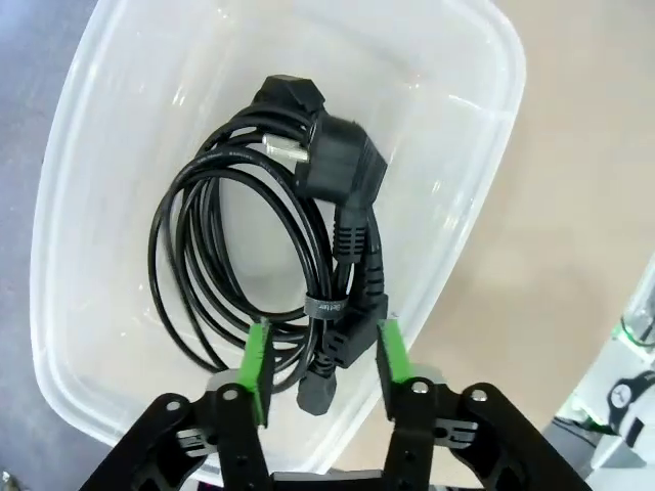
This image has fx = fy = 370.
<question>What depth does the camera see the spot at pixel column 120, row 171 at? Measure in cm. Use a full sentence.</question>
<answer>Relative to the camera, the spot at pixel column 120, row 171 sits at a depth of 21.2 cm.</answer>
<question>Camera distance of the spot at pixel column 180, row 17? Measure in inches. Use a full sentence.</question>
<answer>The z-distance from the camera to the spot at pixel column 180, row 17 is 7.3 in.</answer>
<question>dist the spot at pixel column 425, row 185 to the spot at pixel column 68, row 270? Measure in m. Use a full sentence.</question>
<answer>The distance from the spot at pixel column 425, row 185 to the spot at pixel column 68, row 270 is 0.261 m.</answer>
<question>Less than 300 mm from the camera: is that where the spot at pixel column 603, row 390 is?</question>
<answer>no</answer>
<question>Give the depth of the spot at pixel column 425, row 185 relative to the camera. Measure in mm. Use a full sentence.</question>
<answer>The z-distance from the camera to the spot at pixel column 425, row 185 is 282 mm.</answer>
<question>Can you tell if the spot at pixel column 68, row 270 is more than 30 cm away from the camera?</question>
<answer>no</answer>
